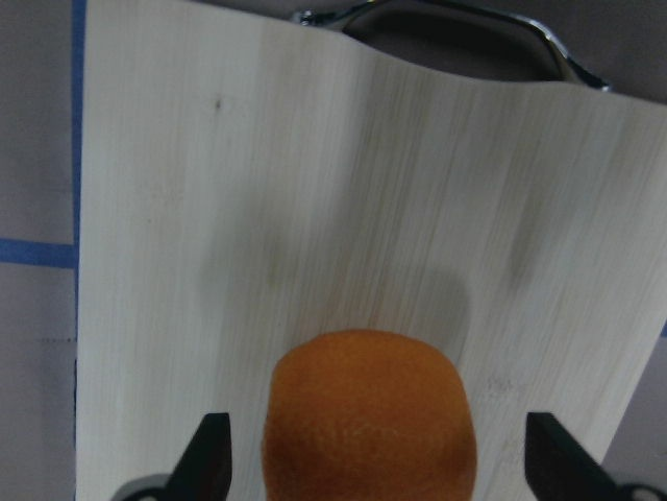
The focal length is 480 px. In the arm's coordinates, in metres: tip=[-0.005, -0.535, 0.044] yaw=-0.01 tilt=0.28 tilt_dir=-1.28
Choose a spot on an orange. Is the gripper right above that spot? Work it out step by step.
Orange: at (369, 423)
Where the gripper would land: (360, 368)
Error right in the picture ≈ -0.004 m
Error up in the picture ≈ 0.019 m (as if seen from straight overhead; perspective puts the point's pixel below the landing spot)
Picture right, in the arm's axes = (cos(yaw), sin(yaw)) = (cos(-0.01), sin(-0.01)) = (1.000, -0.010)
Picture up, in the arm's axes = (-sin(yaw), cos(yaw)) = (0.010, 1.000)
Move = error right × picture right + error up × picture up = -0.004 × (1.000, -0.010) + 0.019 × (0.010, 1.000) = (-0.004, 0.019) m
Goal = tip + move = (-0.005, -0.535) + (-0.004, 0.019) = (-0.009, -0.516) m
Distance to move = √((-0.004)² + 0.019²) = 0.019 m
Lined up (within 0.02 m)? 0.019 < 0.02, so yes
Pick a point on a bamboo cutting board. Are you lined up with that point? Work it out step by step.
Bamboo cutting board: at (293, 183)
Where the gripper would land: (360, 368)
Error right in the picture ≈ -0.024 m
Error up in the picture ≈ 0.076 m
Picture right, in the arm's axes = (cos(yaw), sin(yaw)) = (cos(-0.01), sin(-0.01)) = (1.000, -0.010)
Picture up, in the arm's axes = (-sin(yaw), cos(yaw)) = (0.010, 1.000)
Move = error right × picture right + error up × picture up = -0.024 × (1.000, -0.010) + 0.076 × (0.010, 1.000) = (-0.023, 0.076) m
Goal = tip + move = (-0.005, -0.535) + (-0.023, 0.076) = (-0.028, -0.459) m
Distance to move = √((-0.023)² + 0.076²) = 0.079 m
Lined up (within 0.02 m)? 0.079 ≥ 0.02, so no
